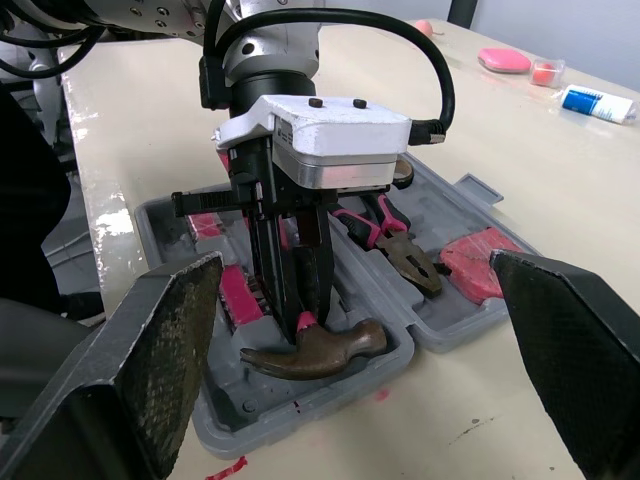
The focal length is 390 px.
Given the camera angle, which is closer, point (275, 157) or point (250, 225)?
point (275, 157)

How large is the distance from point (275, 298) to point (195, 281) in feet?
0.381

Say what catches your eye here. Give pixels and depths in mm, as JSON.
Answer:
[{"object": "table", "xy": [101, 221], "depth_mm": 314}]

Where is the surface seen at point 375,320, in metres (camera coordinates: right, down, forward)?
(0.033, 0.047, 0.224)

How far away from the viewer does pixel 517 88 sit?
1.977ft

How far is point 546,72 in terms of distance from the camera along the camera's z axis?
58.4 centimetres

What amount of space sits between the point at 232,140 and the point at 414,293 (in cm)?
14.0

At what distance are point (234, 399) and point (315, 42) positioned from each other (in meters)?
0.182

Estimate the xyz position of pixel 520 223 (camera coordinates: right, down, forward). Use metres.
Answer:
(0.177, -0.013, 0.339)

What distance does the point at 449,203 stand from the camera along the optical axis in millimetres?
320

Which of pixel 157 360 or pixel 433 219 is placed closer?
pixel 157 360

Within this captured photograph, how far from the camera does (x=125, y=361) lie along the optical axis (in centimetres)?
5.7

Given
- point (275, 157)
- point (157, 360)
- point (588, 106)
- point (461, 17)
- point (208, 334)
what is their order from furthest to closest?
point (461, 17) → point (588, 106) → point (275, 157) → point (208, 334) → point (157, 360)

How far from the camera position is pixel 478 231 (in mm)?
297

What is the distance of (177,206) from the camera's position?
0.195 m

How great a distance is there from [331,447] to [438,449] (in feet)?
0.181

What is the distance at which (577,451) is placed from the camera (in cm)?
6.9

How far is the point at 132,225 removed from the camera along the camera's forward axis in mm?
311
